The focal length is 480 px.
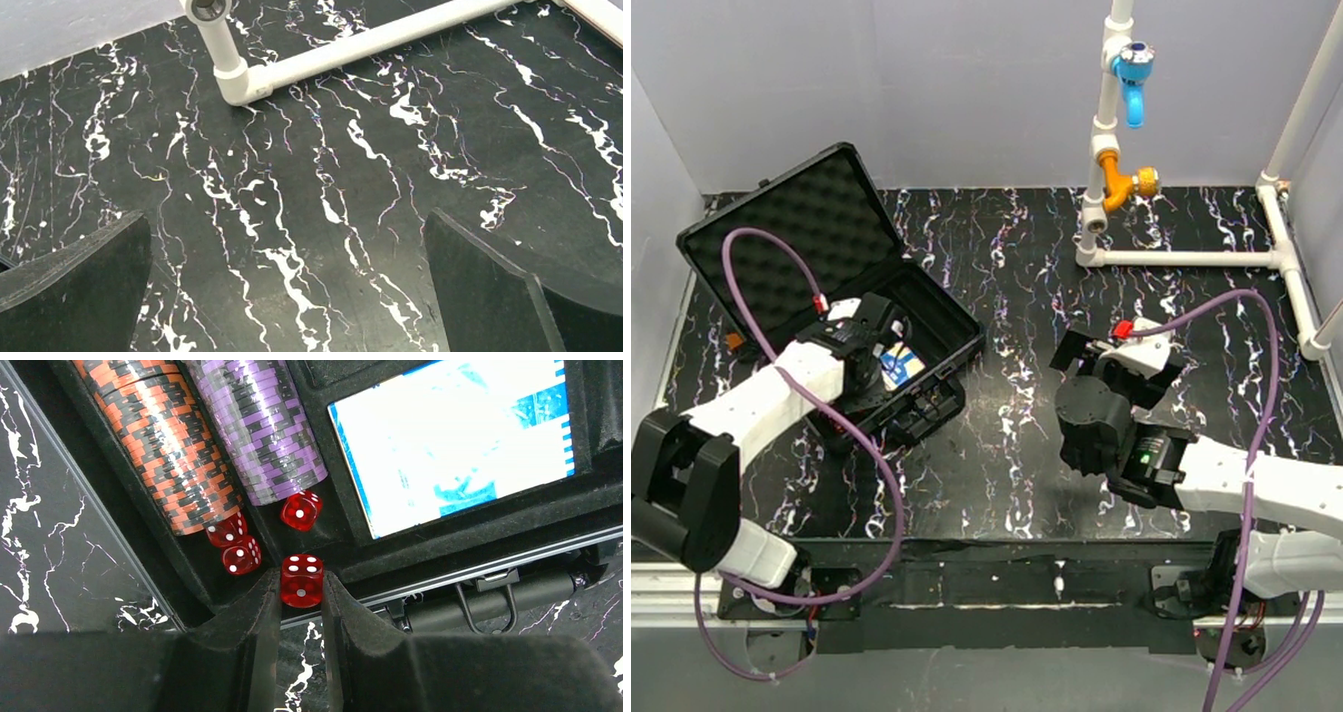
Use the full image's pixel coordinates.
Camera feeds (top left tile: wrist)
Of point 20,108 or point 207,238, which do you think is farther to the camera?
point 20,108

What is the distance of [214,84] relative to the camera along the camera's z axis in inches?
21.00

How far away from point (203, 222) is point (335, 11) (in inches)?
12.19

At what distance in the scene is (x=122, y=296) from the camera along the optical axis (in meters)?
0.123

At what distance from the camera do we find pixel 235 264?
15.68 inches

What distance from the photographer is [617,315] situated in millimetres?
67

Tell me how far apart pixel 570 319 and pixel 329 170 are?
36.9 cm

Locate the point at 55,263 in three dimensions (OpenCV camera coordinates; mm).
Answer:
(-53, 18, 98)

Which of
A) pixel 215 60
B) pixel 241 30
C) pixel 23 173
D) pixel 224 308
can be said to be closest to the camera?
pixel 224 308

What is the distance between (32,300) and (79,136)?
0.484 meters

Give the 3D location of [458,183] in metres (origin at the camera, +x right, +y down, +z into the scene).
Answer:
(0.125, 0.006, 0.416)

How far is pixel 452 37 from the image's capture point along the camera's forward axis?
20.58 inches

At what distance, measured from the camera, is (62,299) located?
0.092 metres

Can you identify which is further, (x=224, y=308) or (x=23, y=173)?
(x=23, y=173)

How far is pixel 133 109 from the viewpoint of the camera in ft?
1.729

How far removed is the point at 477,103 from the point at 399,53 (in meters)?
0.107

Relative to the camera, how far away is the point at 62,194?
46.9 cm
